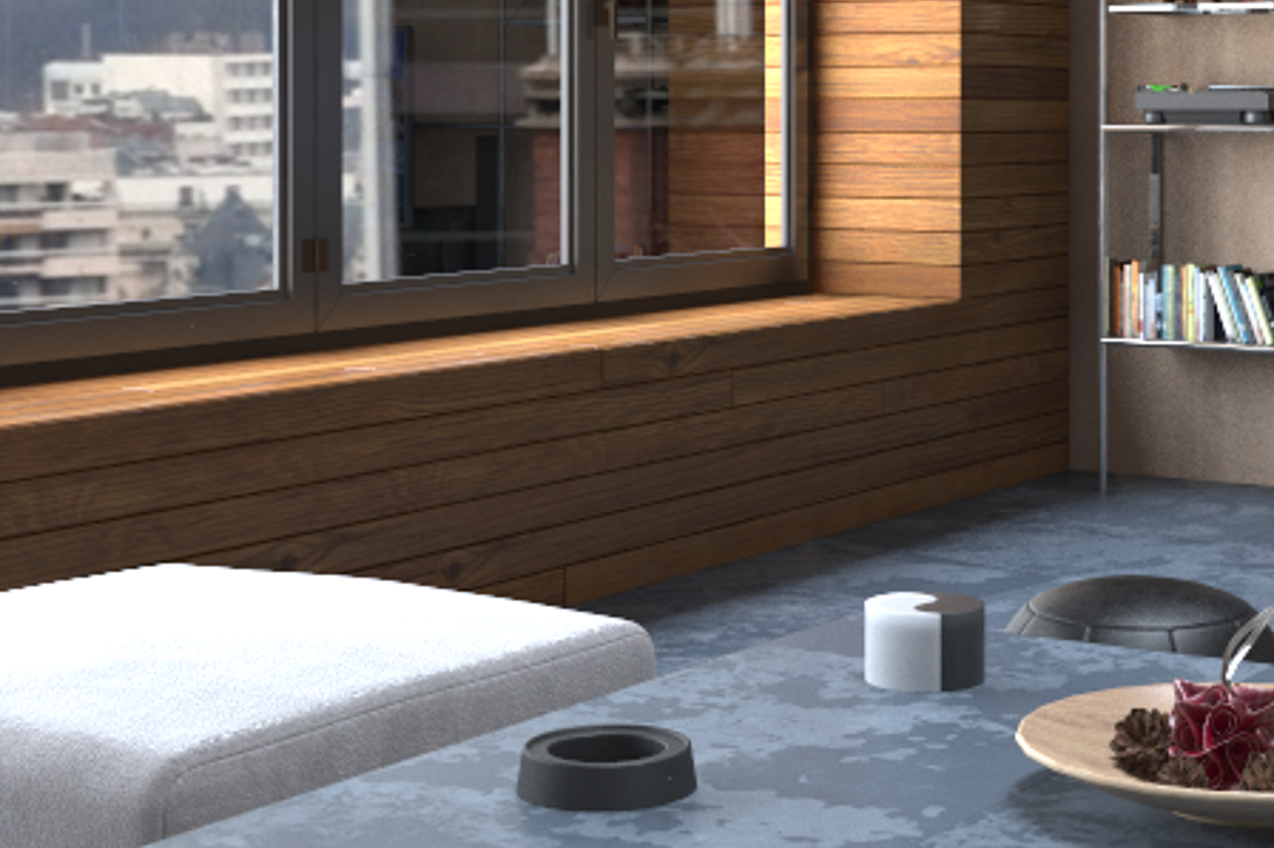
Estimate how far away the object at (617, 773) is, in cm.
224.2
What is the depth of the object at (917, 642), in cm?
267.1
